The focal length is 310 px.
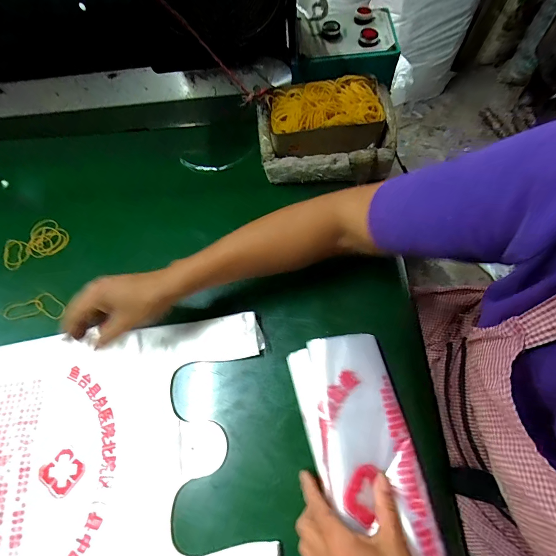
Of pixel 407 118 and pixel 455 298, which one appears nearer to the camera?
pixel 455 298

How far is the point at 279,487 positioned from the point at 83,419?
24.4 centimetres

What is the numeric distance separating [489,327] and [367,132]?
311mm

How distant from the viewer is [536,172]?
19.6cm

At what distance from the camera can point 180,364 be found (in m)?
0.399

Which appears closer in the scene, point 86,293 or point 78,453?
point 86,293

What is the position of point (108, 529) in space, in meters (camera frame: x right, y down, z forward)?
(-0.178, 0.264, 0.330)

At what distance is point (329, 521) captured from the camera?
28.1cm

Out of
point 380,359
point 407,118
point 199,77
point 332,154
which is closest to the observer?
point 380,359

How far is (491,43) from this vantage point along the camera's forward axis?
1.460 metres

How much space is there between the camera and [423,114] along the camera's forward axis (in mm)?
1416

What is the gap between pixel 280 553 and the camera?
315 millimetres

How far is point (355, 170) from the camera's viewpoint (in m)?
0.464

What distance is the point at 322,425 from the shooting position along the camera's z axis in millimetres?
327

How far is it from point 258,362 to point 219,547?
190 mm

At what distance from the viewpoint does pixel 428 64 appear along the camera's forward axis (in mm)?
1357

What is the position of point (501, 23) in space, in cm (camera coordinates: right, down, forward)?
(96.6, -110.0, 135.5)

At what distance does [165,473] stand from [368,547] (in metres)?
0.221

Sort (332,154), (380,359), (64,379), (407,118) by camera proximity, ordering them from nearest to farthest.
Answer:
(380,359) < (64,379) < (332,154) < (407,118)

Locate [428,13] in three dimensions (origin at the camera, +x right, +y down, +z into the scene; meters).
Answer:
(0.602, -1.056, 1.252)

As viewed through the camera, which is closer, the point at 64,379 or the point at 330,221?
the point at 330,221

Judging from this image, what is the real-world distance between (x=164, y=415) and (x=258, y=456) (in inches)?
4.81

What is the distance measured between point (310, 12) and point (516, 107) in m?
1.199
